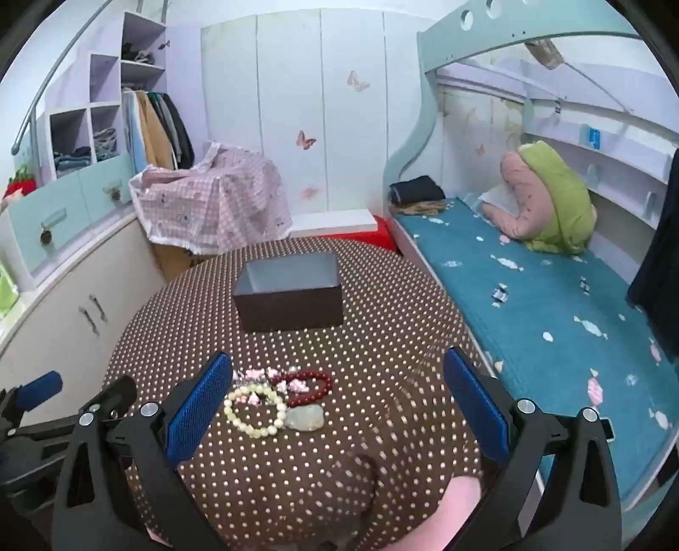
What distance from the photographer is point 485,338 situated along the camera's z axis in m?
0.666

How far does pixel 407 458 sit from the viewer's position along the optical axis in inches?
7.67

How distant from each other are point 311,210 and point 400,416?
1.630 meters

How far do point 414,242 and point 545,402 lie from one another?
953 mm

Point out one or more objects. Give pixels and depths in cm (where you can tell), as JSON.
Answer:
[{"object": "cream bead bracelet", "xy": [254, 411]}, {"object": "dark box", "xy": [288, 303], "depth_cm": 33.1}]

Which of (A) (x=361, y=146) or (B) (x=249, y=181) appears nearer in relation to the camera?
(B) (x=249, y=181)

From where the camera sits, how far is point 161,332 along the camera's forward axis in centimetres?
35.9

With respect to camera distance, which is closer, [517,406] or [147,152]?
[517,406]

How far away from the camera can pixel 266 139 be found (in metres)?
1.439

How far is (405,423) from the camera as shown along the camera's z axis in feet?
0.749

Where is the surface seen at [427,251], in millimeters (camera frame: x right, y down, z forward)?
(411, -135, 1116)

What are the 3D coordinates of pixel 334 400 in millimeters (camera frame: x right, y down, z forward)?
(-1, 126, 261)

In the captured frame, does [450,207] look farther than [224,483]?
Yes

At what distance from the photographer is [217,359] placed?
99 mm

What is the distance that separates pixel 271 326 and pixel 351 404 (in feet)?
0.518

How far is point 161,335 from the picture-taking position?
0.352 metres

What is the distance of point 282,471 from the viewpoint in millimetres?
194

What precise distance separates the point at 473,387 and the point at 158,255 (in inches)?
51.92
